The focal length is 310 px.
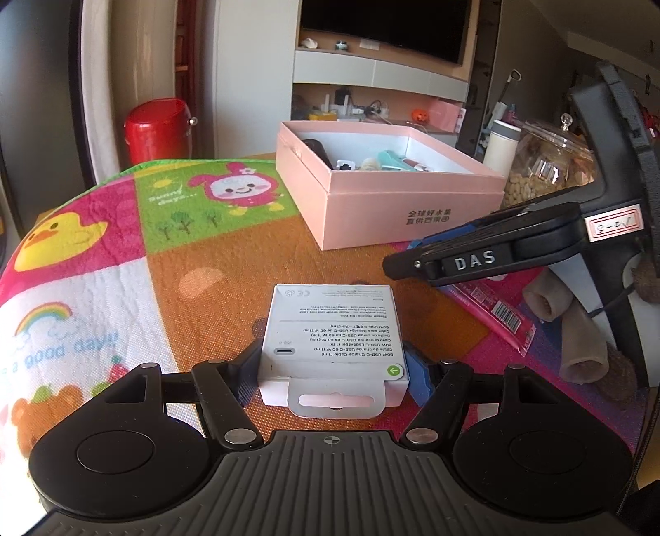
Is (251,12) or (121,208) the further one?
(251,12)

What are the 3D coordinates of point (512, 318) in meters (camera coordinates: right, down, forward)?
(0.132, 0.033, 0.195)

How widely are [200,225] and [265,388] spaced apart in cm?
19.8

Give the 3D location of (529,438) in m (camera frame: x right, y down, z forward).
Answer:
(0.044, 0.037, 0.051)

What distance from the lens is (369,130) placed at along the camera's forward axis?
39.9 cm

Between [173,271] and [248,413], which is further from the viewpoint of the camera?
[173,271]

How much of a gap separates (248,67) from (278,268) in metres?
1.53

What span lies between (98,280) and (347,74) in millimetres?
1902

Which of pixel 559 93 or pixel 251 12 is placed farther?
pixel 559 93

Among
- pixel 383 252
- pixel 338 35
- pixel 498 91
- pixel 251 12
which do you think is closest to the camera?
pixel 383 252

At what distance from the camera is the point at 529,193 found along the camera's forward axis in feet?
1.86

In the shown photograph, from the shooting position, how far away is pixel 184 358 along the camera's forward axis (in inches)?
6.18

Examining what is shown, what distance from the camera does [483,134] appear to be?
2846 millimetres

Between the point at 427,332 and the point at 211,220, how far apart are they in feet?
0.70

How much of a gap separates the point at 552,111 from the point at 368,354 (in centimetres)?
565.3

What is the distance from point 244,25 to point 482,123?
2.61 m

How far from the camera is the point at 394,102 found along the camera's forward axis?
88.78 inches

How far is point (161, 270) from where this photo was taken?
0.21m

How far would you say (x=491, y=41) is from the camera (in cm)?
205.1

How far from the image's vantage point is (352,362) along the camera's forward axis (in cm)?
12.7

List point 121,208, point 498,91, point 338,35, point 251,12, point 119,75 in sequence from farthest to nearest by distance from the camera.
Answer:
point 498,91 → point 338,35 → point 251,12 → point 119,75 → point 121,208

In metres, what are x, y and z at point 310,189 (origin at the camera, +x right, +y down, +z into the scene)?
(-0.017, -0.071, 0.257)

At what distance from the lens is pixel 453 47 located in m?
1.97
